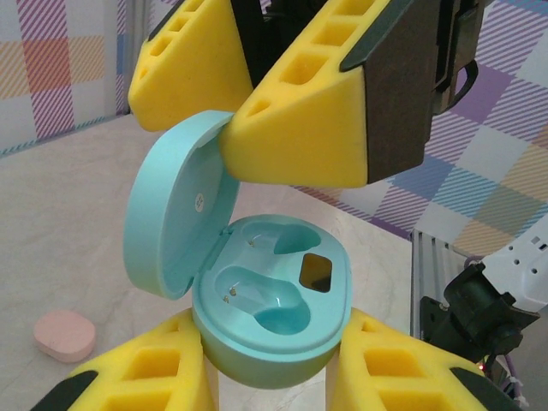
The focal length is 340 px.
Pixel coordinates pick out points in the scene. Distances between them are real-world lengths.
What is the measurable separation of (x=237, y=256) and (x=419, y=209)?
2.326 feet

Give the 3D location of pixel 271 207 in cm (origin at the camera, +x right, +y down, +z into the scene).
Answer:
(0.5, 0.2, 65.6)

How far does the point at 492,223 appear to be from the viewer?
680 millimetres

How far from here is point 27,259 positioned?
0.415 meters

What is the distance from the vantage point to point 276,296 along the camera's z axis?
3.38 inches

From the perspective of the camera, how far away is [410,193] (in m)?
0.710

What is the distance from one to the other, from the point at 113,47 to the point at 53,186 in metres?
0.367

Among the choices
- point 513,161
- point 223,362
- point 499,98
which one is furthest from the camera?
point 513,161

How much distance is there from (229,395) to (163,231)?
347mm

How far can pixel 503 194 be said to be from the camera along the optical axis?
649 millimetres

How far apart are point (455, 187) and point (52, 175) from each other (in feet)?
2.441

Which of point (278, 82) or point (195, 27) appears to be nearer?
point (278, 82)

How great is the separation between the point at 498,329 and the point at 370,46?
424mm

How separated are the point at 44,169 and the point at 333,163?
0.614 meters

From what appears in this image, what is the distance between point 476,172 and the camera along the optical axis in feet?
2.122

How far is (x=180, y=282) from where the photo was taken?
0.264 feet

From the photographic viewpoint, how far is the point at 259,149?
86 millimetres

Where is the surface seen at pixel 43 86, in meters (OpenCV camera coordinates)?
(-0.412, -0.218, 0.606)

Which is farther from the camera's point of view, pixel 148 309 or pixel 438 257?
pixel 438 257

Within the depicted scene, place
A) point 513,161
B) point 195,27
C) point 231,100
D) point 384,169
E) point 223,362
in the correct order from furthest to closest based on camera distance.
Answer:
1. point 513,161
2. point 231,100
3. point 195,27
4. point 384,169
5. point 223,362

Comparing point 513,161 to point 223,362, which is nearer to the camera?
point 223,362

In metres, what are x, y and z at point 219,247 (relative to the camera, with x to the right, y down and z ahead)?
(-0.014, 0.012, 0.097)

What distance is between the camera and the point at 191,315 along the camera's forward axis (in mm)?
83
